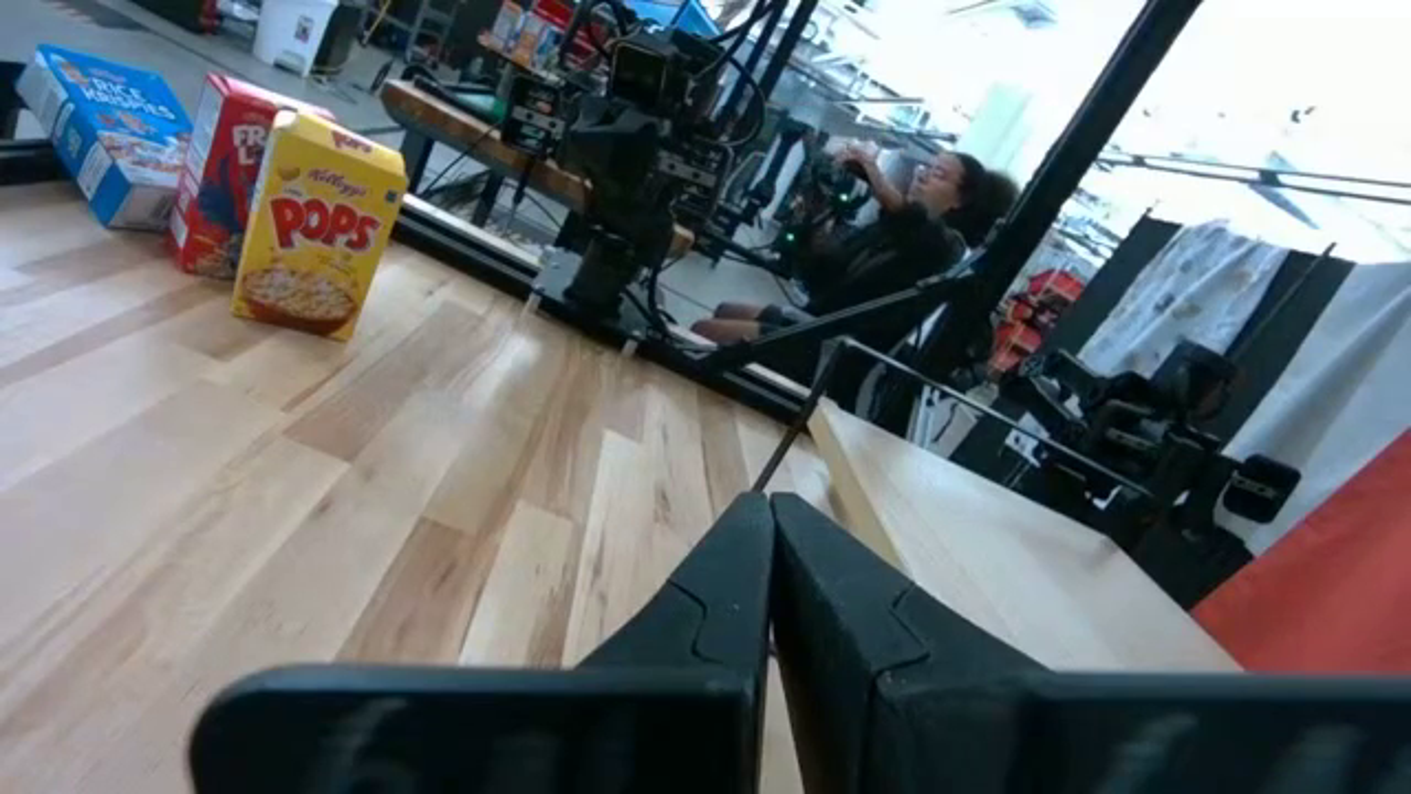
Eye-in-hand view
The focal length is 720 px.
Of left or right, which half of the picture lacks the yellow carton at [331, 186]? right
If the red carton at [237, 109] were slid straight up to the top edge of the photo, would it still be in the left half? yes
